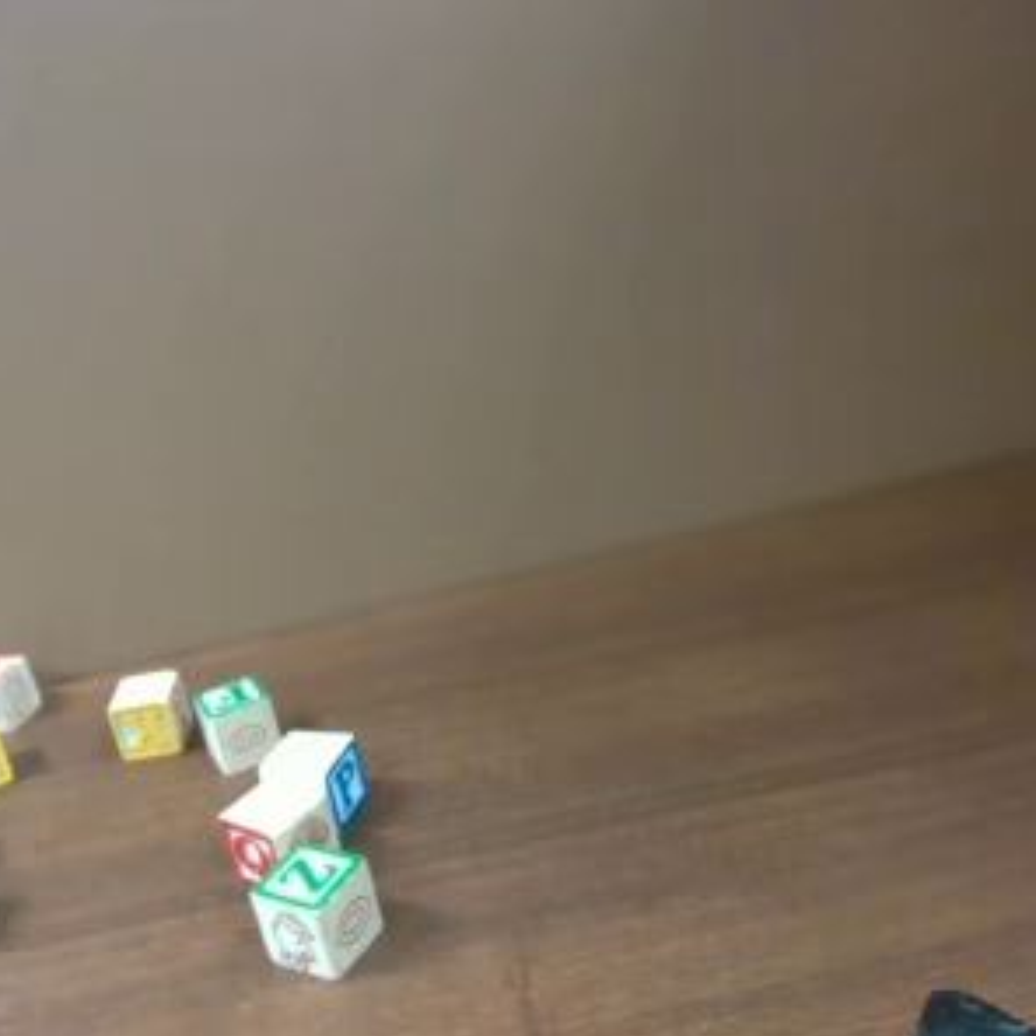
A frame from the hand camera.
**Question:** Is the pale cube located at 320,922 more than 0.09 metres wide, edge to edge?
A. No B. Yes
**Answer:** A

